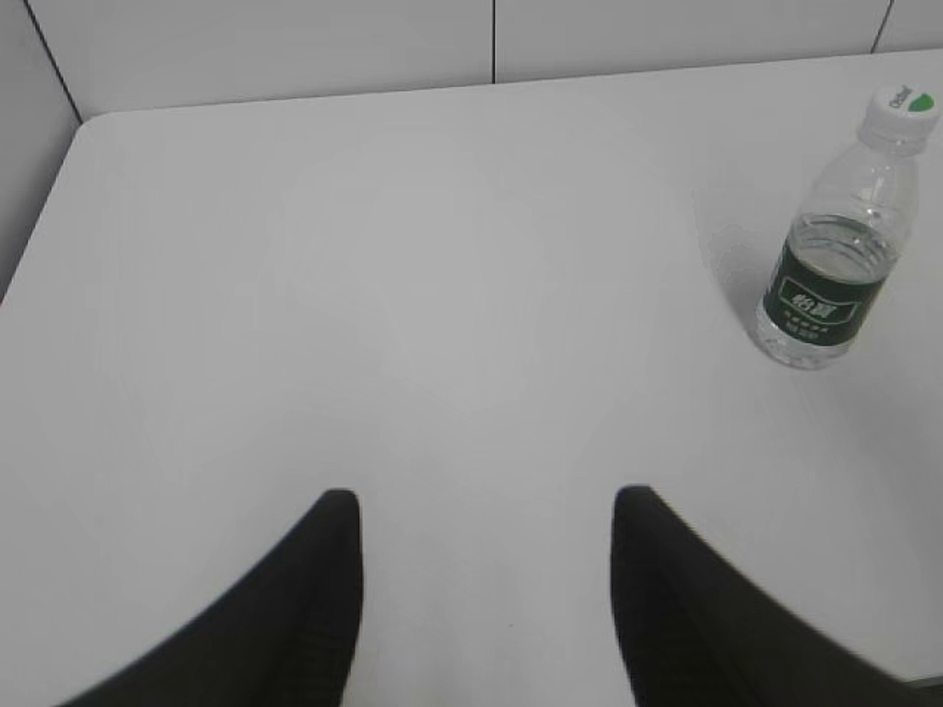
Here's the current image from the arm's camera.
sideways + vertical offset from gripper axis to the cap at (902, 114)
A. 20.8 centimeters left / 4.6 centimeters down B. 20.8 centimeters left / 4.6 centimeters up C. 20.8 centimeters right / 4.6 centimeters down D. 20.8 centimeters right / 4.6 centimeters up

D

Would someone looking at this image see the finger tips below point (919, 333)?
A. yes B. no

A

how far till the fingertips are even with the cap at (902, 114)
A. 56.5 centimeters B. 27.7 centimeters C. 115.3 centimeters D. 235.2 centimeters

B

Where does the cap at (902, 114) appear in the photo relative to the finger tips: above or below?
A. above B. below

A

